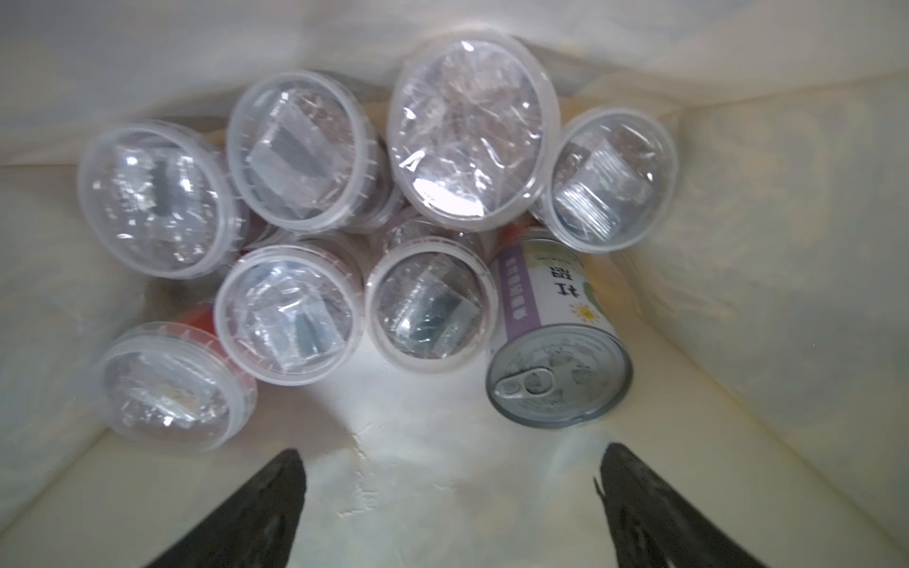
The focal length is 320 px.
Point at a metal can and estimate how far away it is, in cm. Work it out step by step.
Location: (560, 371)
Endpoints: (492, 357), (598, 303)
Apparent size = √((598 - 492)² + (357 - 303)²) = 119 px
True size ≈ 5.7 cm
Depth = focal length × true size / apparent size = 320 × 5.7 / 119 = 15.3 cm
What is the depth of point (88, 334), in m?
0.159
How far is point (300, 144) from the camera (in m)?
0.151
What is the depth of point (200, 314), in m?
0.163
